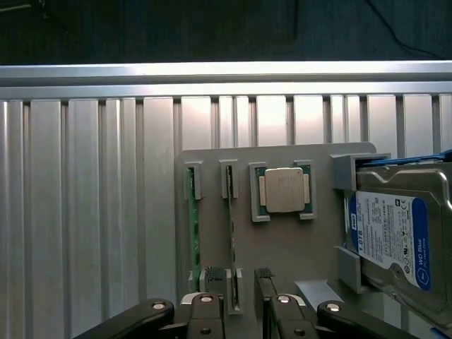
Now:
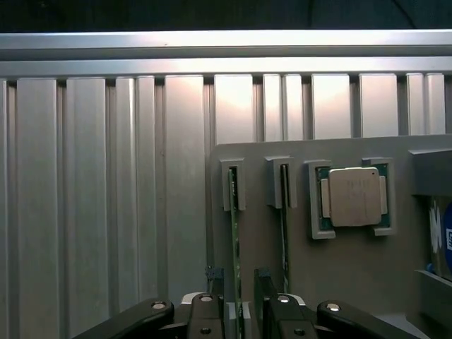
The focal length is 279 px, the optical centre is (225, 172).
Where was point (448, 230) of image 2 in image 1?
[352, 214]
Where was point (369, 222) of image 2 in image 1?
[295, 209]
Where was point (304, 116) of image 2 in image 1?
[250, 128]
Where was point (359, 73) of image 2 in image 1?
[294, 95]
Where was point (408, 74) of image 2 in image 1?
[331, 96]
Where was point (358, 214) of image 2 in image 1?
[287, 203]
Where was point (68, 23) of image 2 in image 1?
[68, 32]
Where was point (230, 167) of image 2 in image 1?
[189, 167]
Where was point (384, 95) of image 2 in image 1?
[313, 112]
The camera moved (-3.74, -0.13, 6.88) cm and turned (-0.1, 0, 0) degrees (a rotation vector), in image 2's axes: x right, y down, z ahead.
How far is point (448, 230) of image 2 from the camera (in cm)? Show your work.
In image 1: (352, 214)
Lens distortion: small
Corrected for the turn = (352, 214) rotated by (0.1, 0, 0) degrees = (352, 214)
Disparity in x = 352 − 448 = -96 px
Pixels from centre = 352 − 225 = 127 px
Depth = (focal length × move right − pixels from centre × move ahead) ÷ disparity = (279 × (-3.74) − 127 × 6.88) ÷ (-96) = (-1043.46 − 873.76) ÷ (-96) = -1917.22 ÷ (-96) = 20.0 cm
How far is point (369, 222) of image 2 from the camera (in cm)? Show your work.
In image 1: (295, 209)
Lens distortion: small
Corrected for the turn = (295, 209) rotated by (0.1, 0, 0) degrees = (295, 209)
Disparity in x = 295 − 369 = -74 px
Pixels from centre = 295 − 225 = 70 px
Depth = (focal length × move right − pixels from centre × move ahead) ÷ disparity = (279 × (-3.74) − 70 × 6.88) ÷ (-74) = (-1043.46 − 481.6) ÷ (-74) = -1525.06 ÷ (-74) = 20.6 cm
